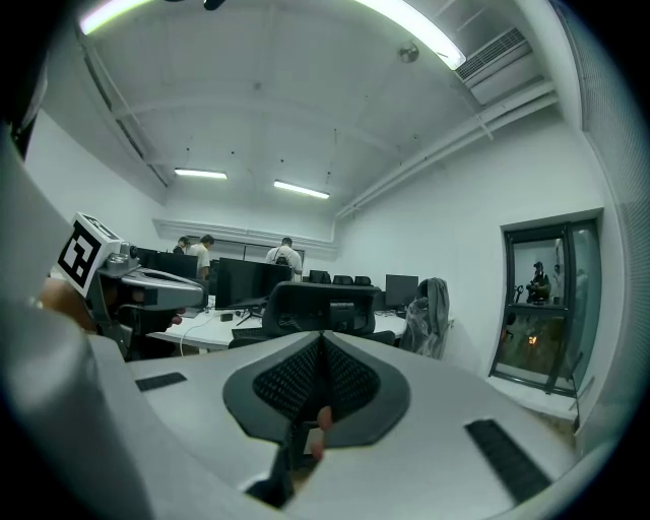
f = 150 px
Input: the depth at the surface at x=244, y=185 in meters? No need to be exact.
Output: Roughly 3.9 m.
Input: Less than 8 m between the lens and the surface at x=319, y=215? Return a boolean.
Output: True
Input: Estimate depth: the surface at x=443, y=290. Report lengths in meters. No need to be exact.
Output: Roughly 1.0 m.
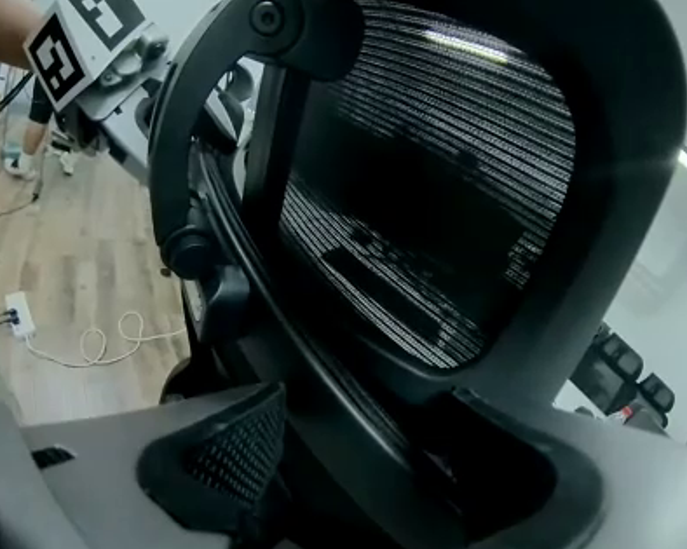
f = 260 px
Input: the depth at the surface at x=166, y=358 in meters? No need to be exact.
Output: Roughly 1.1 m.
Input: Less than 0.5 m between the lens and the surface at x=173, y=340? Return a boolean.
Output: False
Input: Estimate depth: the surface at x=142, y=391. Report lengths in meters. No need to be exact.
Output: Roughly 0.9 m.
